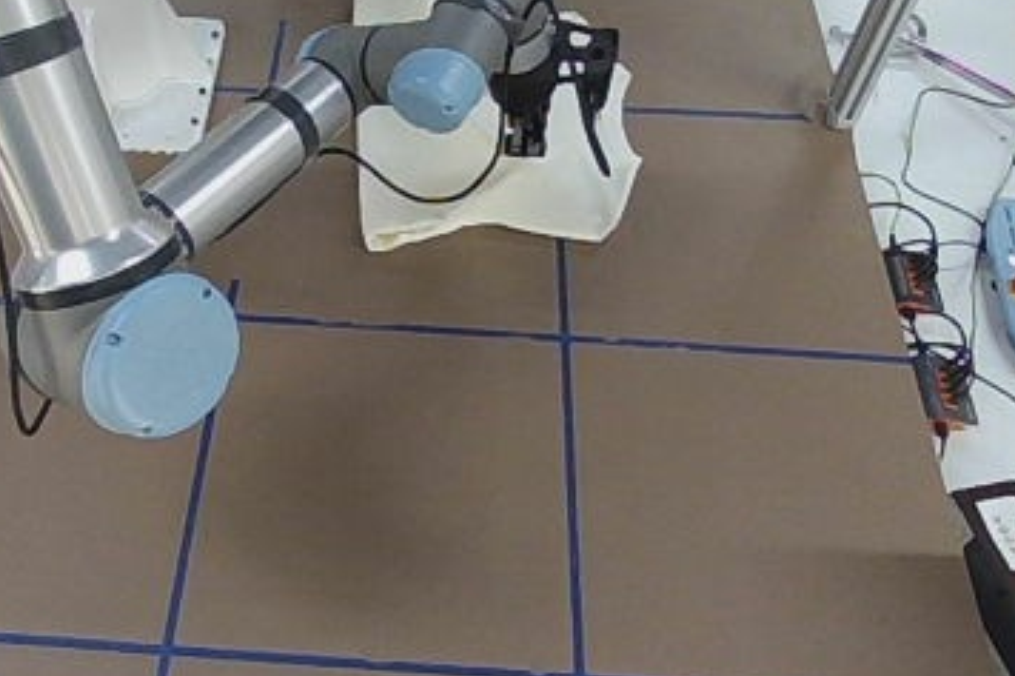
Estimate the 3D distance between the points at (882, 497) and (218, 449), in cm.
71.1
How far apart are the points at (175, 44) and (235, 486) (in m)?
0.64
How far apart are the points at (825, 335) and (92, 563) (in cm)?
86.6
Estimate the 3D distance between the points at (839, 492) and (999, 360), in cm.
40.3
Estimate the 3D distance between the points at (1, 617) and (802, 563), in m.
0.81
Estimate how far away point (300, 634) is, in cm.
102.9
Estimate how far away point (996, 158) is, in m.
1.55
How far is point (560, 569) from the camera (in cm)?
106.5
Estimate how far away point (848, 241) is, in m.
1.32
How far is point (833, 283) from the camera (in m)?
1.28
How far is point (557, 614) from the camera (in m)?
1.04
